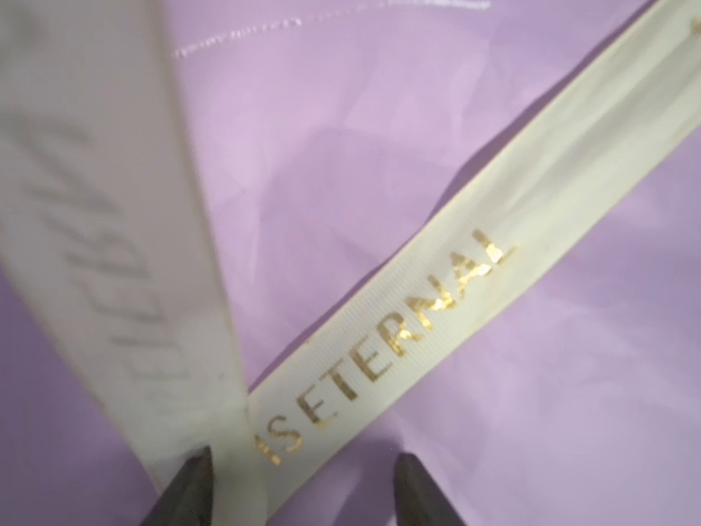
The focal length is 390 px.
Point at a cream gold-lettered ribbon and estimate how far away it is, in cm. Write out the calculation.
Pixel: (669, 72)
Opposite edges: (467, 185), (548, 268)
Size in the image = sqrt((548 - 467)**2 + (268 - 185)**2) = 116 px
Physical size ~ 2.5 cm
Distance = focal length * physical size / size in the image = 390 * 2.5 / 116 = 8.4 cm
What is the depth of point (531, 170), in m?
0.083
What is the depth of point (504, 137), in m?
0.082
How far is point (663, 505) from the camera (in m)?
0.090
